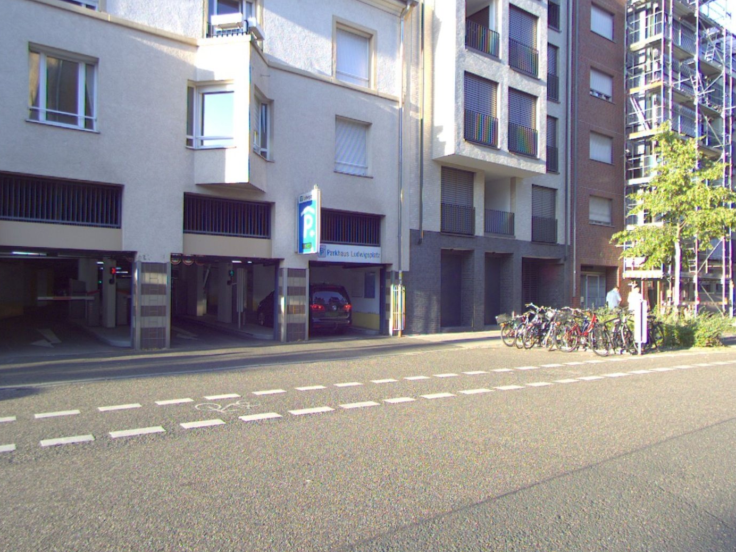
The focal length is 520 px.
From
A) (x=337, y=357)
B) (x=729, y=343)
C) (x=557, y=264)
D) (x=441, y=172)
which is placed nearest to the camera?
(x=337, y=357)

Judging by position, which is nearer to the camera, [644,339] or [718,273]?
[644,339]

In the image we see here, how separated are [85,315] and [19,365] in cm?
714

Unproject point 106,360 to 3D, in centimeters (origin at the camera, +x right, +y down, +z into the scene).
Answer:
(-532, 164, 1027)

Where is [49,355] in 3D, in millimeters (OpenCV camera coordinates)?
(-6577, 1575, 10354)

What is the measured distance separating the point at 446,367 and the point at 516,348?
13.1 feet

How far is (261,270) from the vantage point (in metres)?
23.6

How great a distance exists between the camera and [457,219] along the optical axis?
754 inches

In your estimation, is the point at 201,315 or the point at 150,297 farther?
the point at 201,315

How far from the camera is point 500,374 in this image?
962 cm

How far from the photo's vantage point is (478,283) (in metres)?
19.7

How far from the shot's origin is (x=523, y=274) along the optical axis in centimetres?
2364

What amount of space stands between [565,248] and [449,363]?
1436 cm

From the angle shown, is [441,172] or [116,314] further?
[441,172]

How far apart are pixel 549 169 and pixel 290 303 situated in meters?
13.4

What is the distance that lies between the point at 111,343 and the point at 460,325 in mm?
11699

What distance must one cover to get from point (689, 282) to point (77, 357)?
26.1m

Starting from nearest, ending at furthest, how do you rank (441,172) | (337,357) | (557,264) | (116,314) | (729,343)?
(337,357)
(729,343)
(116,314)
(441,172)
(557,264)

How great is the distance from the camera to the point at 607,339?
13279mm

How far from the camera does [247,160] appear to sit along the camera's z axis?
12998 millimetres

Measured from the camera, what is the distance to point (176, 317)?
64.8 feet

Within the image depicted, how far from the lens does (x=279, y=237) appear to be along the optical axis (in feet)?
47.4

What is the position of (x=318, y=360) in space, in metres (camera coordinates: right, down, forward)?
(-1.05, 1.71, 10.97)
